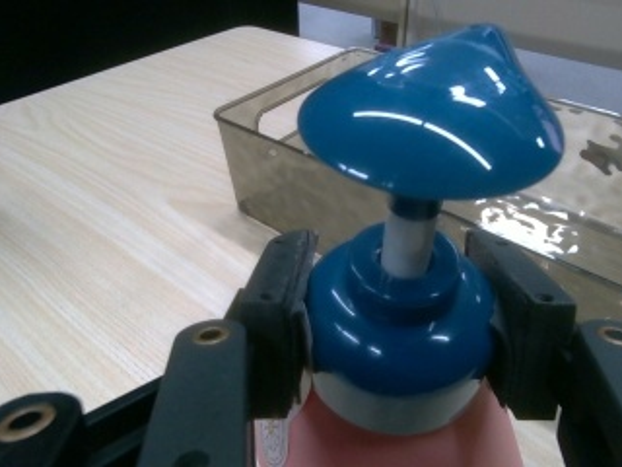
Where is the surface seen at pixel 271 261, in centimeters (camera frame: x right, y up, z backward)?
(-0.8, -0.6, -8.7)

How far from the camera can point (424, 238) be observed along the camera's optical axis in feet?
0.217

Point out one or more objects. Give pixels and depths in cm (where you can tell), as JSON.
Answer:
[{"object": "pink pump bottle", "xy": [393, 417], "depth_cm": 7.3}, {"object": "blue pump cap", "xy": [432, 107]}]

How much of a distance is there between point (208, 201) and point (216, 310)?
0.107m

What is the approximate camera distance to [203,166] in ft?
1.208

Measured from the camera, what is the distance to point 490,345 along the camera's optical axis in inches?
2.91

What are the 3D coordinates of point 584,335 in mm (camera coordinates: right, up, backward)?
(43, -16, -63)

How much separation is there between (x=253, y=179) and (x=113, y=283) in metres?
0.108

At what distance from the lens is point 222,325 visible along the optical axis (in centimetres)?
7.1

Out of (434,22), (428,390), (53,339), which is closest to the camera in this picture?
(428,390)

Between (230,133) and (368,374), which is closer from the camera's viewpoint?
(368,374)

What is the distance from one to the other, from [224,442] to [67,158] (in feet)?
1.327

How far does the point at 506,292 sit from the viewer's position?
0.076 meters

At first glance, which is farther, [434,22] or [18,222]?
[434,22]

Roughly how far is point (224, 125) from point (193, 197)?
0.091 meters

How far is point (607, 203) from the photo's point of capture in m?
0.277

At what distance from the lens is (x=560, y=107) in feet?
0.882

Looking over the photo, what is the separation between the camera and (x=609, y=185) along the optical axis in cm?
27.0
